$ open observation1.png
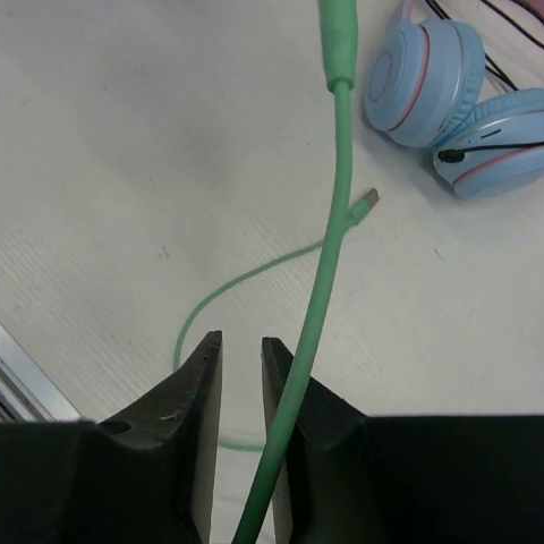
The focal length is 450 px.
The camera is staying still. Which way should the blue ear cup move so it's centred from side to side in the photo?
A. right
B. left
B
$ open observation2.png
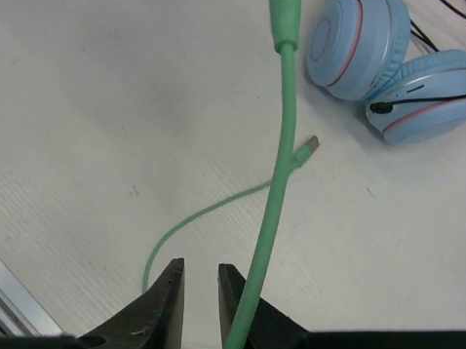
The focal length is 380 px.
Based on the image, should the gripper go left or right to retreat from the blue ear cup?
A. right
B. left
B
